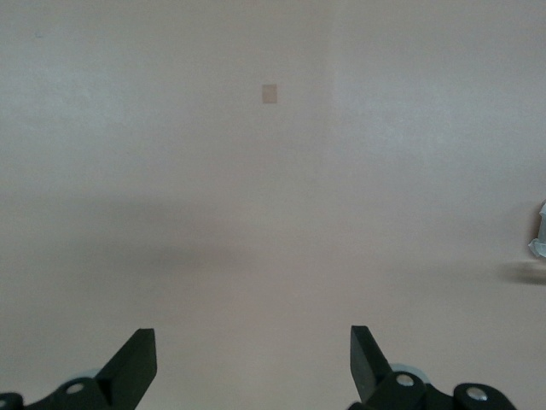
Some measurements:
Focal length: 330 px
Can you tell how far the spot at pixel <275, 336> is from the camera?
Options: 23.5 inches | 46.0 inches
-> 23.5 inches
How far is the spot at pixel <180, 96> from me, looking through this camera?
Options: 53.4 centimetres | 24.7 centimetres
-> 53.4 centimetres
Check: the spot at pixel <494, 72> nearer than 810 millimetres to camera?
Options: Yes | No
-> Yes
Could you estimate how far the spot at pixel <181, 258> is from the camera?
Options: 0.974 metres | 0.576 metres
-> 0.576 metres
